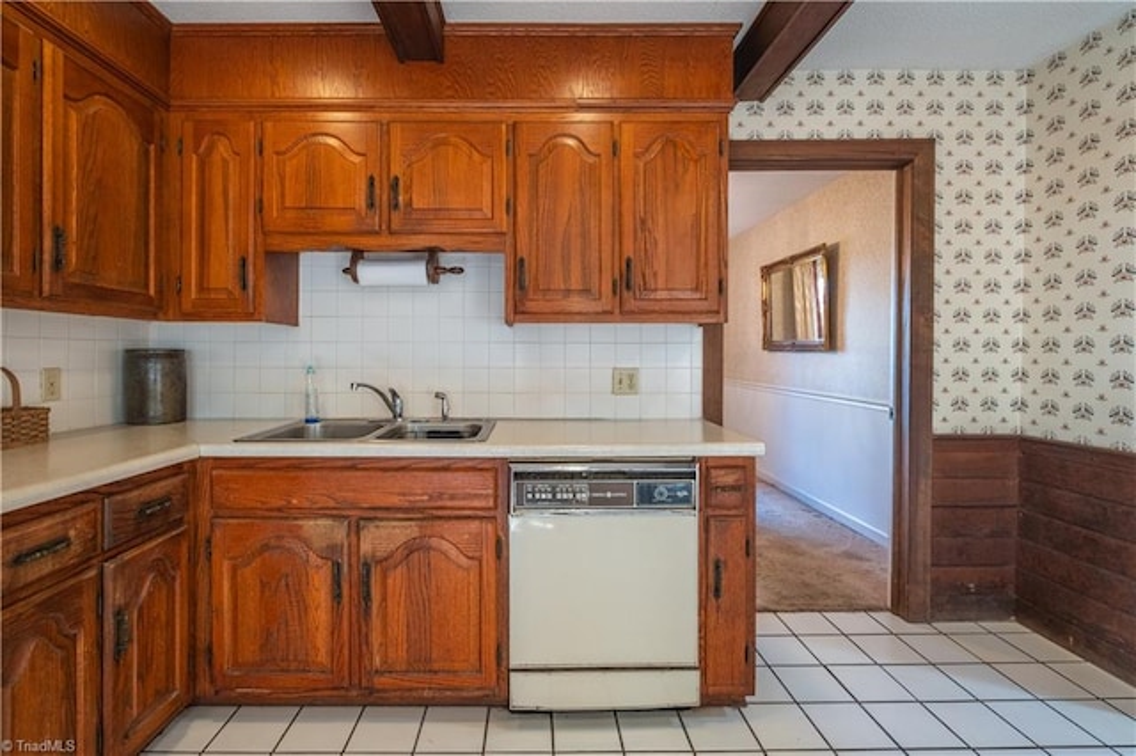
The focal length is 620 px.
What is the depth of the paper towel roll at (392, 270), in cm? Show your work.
Edge pixels: (355, 272), (427, 272)
Real size ≈ 26.8 cm
Apparent size = 427 - 355 = 72 px
Depth = focal length × real size / apparent size = 620 × 26.8 / 72 = 230.8 cm
